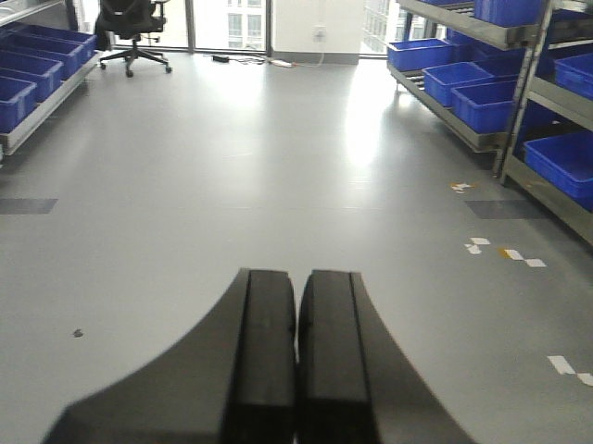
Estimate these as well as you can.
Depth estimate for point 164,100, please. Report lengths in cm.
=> Somewhere near 328 cm.
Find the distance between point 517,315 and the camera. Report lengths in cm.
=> 152 cm or so.
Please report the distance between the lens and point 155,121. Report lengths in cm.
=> 289 cm from the camera.
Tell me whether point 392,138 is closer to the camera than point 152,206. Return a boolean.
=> false
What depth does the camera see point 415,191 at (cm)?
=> It's 225 cm away.
